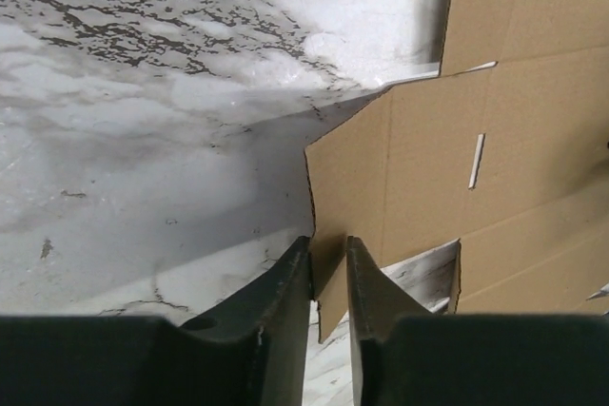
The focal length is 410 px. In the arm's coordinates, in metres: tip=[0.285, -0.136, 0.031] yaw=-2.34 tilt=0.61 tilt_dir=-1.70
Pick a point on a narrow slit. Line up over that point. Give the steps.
Narrow slit: pixel (477, 160)
Spot straight below the gripper: (307, 220)
Offset right in the image ≈ 0.086 m
Offset up in the image ≈ 0.007 m
Image right, in the arm's axes = (cos(yaw), sin(yaw)) = (cos(-2.34), sin(-2.34)) = (-0.696, -0.718)
Image up, in the arm's axes = (-sin(yaw), cos(yaw)) = (0.718, -0.696)
Move = offset right * image right + offset up * image up = 0.086 * (-0.696, -0.718) + 0.007 * (0.718, -0.696) = (-0.055, -0.067) m
Goal = tip + move = (0.285, -0.136) + (-0.055, -0.067) = (0.230, -0.203) m
Length of the move = sqrt((-0.055)^2 + (-0.067)^2) = 0.087 m
Lined up to begin with (within 0.02 m)? 0.087 >= 0.02, so no
